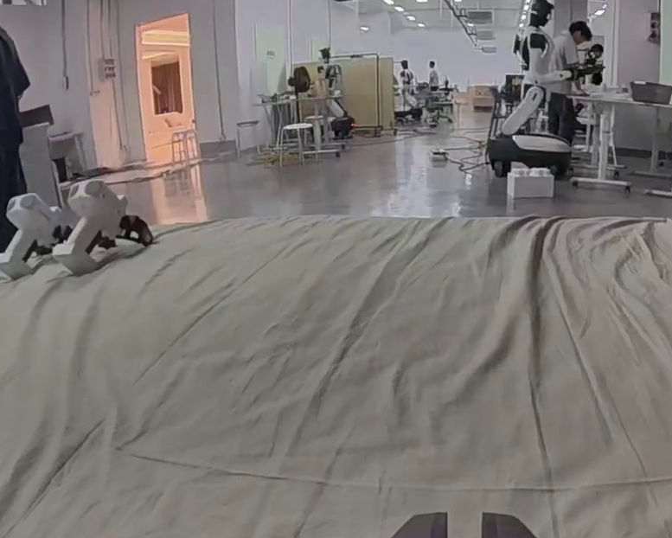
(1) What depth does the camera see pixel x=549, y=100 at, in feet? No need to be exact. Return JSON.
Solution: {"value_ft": 12}
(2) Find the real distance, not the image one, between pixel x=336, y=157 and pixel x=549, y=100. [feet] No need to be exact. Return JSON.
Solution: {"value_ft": 9}
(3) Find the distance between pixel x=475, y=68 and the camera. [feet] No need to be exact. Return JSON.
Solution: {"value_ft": 21}
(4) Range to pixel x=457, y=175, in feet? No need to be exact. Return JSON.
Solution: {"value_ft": 14}
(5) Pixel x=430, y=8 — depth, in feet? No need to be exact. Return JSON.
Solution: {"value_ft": 21}
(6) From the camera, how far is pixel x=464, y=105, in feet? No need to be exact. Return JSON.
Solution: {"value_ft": 21}
